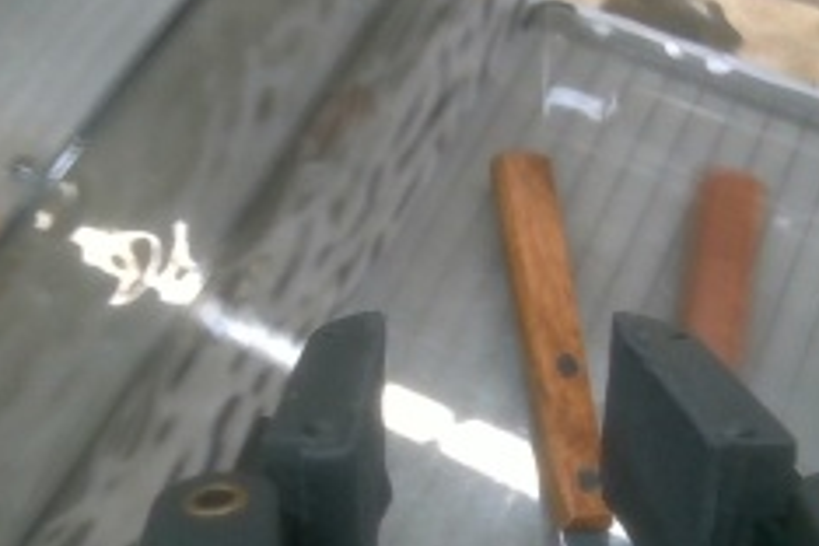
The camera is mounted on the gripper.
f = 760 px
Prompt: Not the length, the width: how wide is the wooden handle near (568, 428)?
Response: Just about 1.4 cm.

